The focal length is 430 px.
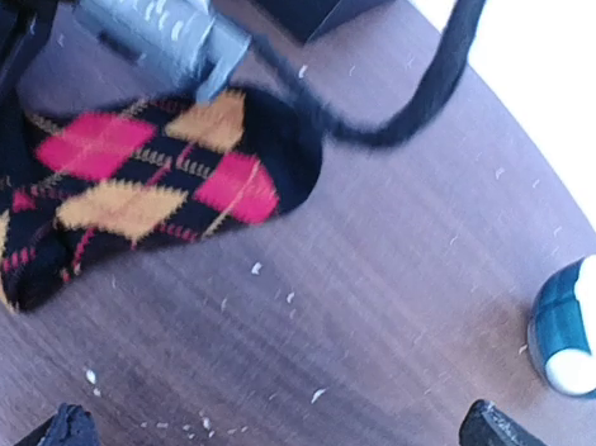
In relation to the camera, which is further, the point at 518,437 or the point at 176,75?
the point at 176,75

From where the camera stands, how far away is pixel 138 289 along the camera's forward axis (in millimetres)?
167

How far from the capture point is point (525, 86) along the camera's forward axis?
488mm

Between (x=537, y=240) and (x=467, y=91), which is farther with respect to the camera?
(x=467, y=91)

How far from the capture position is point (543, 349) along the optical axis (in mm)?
272

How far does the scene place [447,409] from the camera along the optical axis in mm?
229

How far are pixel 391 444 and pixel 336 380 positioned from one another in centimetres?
4.8

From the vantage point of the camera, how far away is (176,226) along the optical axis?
0.183 metres

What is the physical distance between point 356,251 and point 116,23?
0.575ft

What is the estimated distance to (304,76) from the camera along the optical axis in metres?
0.283

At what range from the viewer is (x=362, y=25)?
0.365m

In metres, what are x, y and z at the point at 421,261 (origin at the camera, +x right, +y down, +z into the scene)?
(0.079, 0.025, 0.267)

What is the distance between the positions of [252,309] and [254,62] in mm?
157

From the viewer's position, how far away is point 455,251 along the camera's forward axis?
0.960 feet

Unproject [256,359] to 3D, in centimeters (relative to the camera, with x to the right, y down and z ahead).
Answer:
(-1.8, 6.0, 18.2)

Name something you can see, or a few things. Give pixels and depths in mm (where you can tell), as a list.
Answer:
- black cable [416,107]
- sock [131,200]: 175 mm

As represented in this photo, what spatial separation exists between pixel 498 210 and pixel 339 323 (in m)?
0.221
